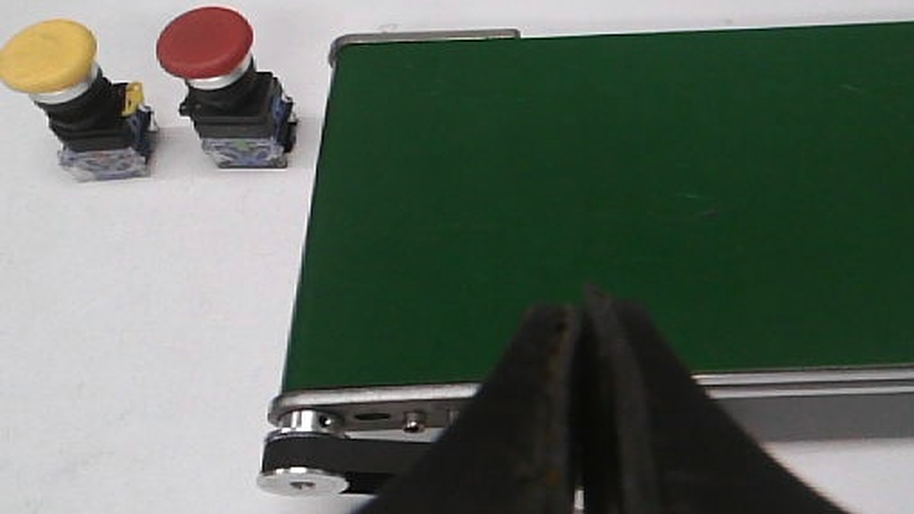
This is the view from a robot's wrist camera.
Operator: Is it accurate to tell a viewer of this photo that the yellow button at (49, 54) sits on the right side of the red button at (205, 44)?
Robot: no
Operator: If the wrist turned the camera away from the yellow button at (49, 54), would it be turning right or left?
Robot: right
